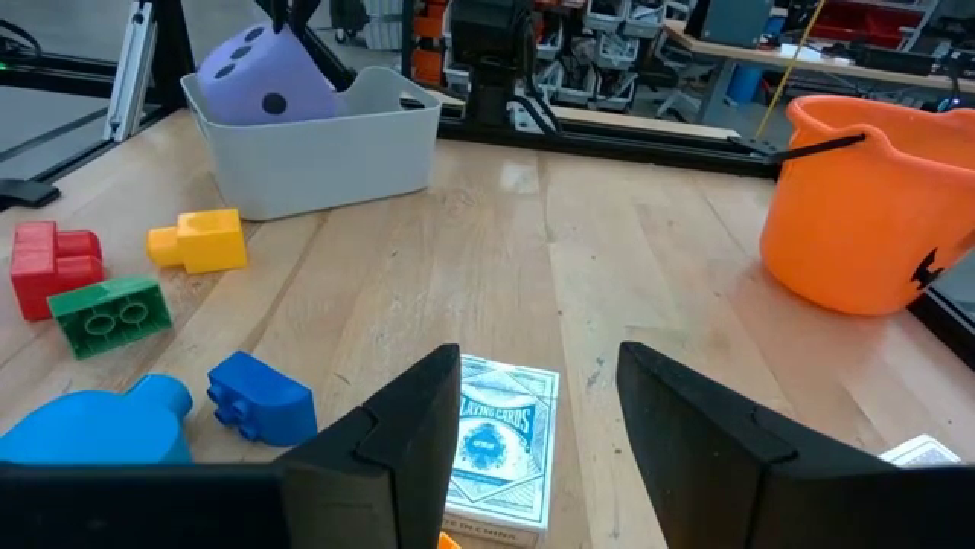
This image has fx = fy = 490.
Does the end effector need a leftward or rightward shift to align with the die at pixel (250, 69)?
left
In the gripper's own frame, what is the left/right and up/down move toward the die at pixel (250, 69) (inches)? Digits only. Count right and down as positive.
-7.5, -2.9
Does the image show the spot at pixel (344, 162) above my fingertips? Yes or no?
Yes
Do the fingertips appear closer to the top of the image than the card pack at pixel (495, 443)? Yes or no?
Yes
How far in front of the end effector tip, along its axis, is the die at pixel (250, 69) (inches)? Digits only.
11.8
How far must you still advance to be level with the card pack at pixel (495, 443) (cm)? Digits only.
9.6
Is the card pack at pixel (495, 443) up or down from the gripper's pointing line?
down
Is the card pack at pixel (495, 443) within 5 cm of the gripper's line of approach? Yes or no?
No
